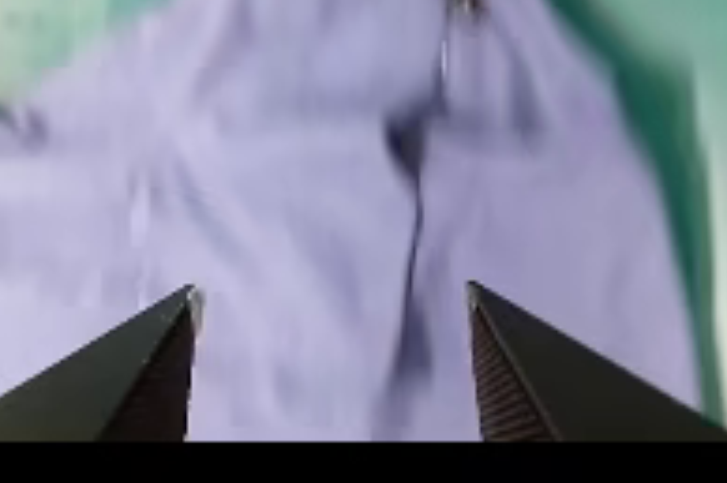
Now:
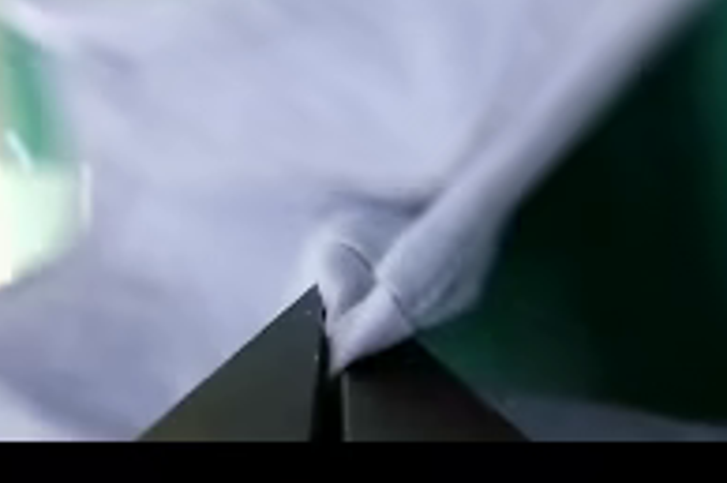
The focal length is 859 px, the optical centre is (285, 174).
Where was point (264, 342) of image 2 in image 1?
on the gripper
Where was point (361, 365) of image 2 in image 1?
on the gripper
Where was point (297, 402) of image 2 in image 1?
on the gripper
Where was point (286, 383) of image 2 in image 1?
on the gripper
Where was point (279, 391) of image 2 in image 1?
on the gripper
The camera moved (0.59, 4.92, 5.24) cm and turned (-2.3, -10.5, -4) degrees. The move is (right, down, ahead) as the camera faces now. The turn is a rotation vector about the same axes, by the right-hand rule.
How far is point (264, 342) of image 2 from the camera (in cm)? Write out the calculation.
In image 1: it moves with the camera, so can't triangulate
Depth ≈ 15.9 cm
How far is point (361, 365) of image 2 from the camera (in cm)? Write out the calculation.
In image 1: it moves with the camera, so can't triangulate
Depth ≈ 15.1 cm
